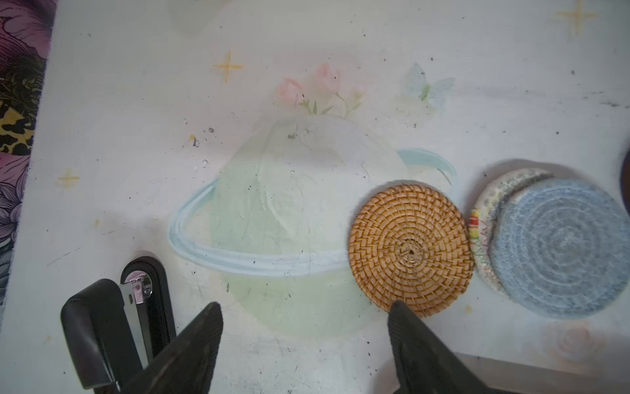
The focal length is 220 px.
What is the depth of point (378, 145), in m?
0.206
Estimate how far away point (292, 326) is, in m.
0.203
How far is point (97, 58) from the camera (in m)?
0.235
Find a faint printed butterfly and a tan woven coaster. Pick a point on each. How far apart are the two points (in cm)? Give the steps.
Faint printed butterfly: pixel (416, 89), depth: about 20.7 cm
Tan woven coaster: pixel (408, 248), depth: about 19.6 cm
Difference across the image: about 13.7 cm
Depth difference = 20.7 - 19.6 = 1.1 cm
Straight-line distance = sqrt(difference across the image^2 + depth difference^2) = sqrt(13.7^2 + 1.1^2) = 13.7 cm
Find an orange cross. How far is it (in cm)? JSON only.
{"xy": [226, 66], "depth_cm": 22.3}
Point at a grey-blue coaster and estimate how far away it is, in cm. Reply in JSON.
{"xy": [561, 241], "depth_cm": 17.9}
